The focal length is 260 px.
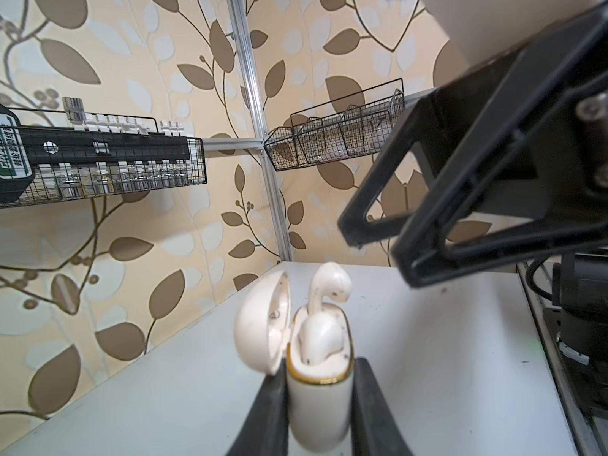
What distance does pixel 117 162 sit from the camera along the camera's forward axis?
0.436 m

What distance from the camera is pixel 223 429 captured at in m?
0.359

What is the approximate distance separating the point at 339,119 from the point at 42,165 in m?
0.612

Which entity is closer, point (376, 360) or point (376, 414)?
point (376, 414)

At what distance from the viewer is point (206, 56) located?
30.22 inches

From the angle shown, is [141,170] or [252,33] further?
[252,33]

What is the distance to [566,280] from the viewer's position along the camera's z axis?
0.941 feet

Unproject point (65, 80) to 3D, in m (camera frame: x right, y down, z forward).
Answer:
(-0.449, -0.261, 0.514)

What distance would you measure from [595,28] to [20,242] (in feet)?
2.242

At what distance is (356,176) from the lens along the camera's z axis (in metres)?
0.782

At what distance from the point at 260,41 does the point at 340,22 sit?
0.964ft

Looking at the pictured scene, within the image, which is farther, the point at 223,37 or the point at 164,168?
the point at 223,37

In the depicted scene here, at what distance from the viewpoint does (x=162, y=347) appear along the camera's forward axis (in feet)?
1.929

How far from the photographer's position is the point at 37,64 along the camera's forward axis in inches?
19.13

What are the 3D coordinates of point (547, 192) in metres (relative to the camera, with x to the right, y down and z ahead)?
(0.088, -0.012, 0.086)

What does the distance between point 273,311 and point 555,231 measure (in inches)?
3.64

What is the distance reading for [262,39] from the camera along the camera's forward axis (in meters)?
0.842

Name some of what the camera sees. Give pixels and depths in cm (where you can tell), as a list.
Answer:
- wire basket (197,165)
- white charging case (319,410): 7.3 cm
